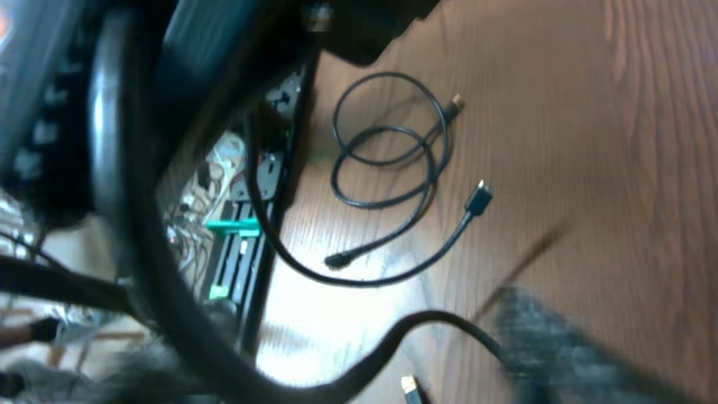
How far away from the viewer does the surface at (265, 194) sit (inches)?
That's 18.1 in.
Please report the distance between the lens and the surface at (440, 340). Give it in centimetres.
34.5 cm from the camera.
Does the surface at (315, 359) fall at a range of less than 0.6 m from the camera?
yes
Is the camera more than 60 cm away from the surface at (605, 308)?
no
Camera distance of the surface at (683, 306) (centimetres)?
The surface at (683, 306) sits about 29.4 cm away.
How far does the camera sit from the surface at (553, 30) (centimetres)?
That's 45.2 cm.
